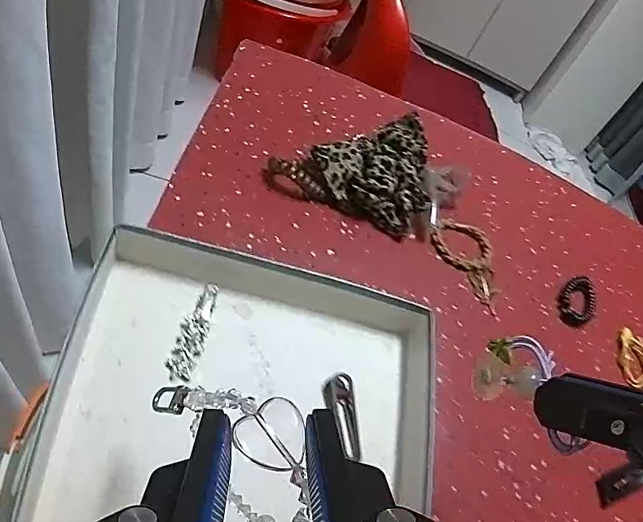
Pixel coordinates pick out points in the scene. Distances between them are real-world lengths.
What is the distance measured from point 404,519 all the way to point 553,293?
41.6 cm

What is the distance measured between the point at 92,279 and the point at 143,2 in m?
0.493

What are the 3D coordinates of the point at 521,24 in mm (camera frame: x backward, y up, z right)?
(-1559, 847, 730)

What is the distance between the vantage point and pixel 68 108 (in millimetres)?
581

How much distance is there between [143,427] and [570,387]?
21.4 cm

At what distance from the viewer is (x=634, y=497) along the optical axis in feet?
1.138

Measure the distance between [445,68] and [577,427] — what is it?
3.543ft

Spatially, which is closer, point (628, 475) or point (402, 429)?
point (402, 429)

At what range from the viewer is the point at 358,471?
94mm

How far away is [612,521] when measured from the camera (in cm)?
32.6

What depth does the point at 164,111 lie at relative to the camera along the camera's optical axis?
1.069m

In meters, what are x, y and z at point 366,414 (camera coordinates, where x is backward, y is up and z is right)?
(-0.305, -0.095, 0.029)

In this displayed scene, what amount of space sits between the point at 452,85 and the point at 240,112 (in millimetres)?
793

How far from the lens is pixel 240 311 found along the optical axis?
0.313 m

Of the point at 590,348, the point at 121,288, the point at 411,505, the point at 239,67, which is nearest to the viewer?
the point at 411,505

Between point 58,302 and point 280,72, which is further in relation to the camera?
point 58,302

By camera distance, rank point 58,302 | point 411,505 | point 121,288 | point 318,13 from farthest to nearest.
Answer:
point 318,13 → point 58,302 → point 121,288 → point 411,505

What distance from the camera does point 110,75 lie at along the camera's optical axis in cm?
57.1

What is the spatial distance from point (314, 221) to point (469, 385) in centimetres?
16.9

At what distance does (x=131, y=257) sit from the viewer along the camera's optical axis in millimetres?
303

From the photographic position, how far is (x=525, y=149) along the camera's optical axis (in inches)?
66.04

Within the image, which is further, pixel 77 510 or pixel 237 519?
pixel 237 519

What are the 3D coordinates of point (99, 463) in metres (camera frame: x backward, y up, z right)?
(-0.234, -0.108, -0.117)
